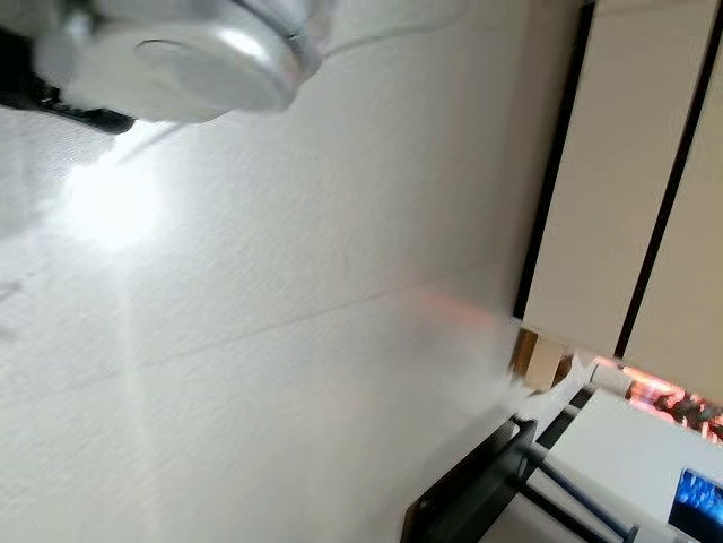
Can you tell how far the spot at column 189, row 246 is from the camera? about 42.9 cm
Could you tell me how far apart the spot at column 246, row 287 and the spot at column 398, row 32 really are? about 48.4 cm
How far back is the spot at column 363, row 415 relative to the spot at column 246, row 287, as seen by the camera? about 22.8 cm
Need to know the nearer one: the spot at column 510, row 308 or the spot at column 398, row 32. the spot at column 398, row 32
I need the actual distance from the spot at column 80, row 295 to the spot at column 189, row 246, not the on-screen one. about 12.6 cm
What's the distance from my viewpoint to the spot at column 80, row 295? about 37.1 cm
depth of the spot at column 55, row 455 about 38.7 cm
